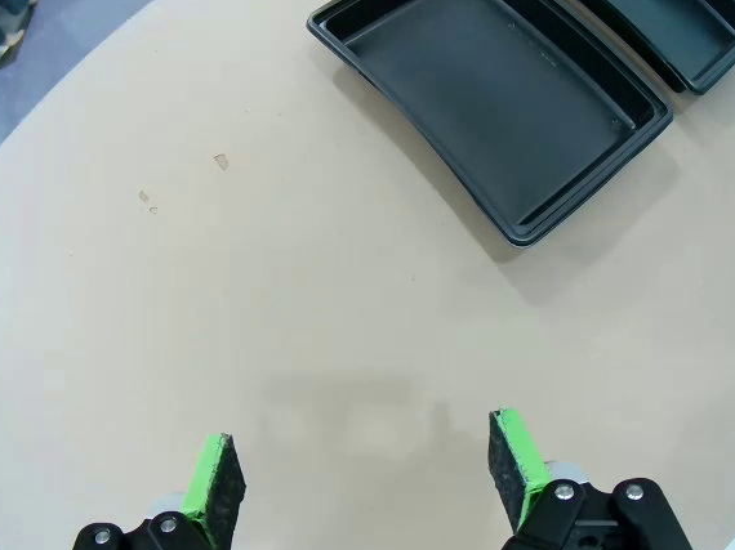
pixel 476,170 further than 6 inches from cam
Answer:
Yes.
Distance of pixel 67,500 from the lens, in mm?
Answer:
248 millimetres.
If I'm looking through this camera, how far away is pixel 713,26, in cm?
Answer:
26.5 centimetres.
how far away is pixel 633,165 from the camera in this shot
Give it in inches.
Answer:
10.0 inches.
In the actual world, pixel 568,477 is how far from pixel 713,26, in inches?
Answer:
15.1 inches.
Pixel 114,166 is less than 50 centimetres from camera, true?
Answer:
Yes.
